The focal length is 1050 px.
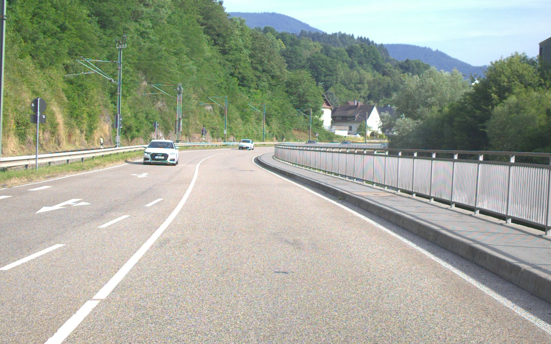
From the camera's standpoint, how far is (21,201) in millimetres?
21811

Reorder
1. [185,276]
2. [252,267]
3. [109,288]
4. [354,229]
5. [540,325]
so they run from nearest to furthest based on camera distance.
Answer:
1. [540,325]
2. [109,288]
3. [185,276]
4. [252,267]
5. [354,229]

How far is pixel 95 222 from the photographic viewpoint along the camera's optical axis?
56.7ft

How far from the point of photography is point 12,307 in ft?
29.6

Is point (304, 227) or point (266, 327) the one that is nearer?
point (266, 327)

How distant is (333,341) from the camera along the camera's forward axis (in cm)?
774

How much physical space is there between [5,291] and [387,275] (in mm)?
4045

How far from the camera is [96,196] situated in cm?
2422

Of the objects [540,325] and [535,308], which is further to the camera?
[535,308]

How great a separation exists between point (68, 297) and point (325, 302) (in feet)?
7.68

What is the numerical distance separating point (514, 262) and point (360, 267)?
1721 mm

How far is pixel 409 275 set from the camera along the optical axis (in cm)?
1134

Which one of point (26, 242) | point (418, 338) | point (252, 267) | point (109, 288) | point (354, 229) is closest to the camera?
point (418, 338)

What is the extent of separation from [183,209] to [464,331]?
13.0m

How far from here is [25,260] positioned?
40.2 ft

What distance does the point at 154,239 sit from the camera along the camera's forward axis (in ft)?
48.3

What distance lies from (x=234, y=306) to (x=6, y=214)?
419 inches

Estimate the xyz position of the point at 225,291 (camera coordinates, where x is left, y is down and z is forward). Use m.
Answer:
(0.48, 1.13, 10.05)

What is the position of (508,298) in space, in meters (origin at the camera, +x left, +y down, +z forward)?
(-2.18, 1.17, 9.86)

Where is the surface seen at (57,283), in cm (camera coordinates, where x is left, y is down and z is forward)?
(215, 109, 1041)

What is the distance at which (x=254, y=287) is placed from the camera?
33.5 feet

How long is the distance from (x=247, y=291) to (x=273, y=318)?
154cm
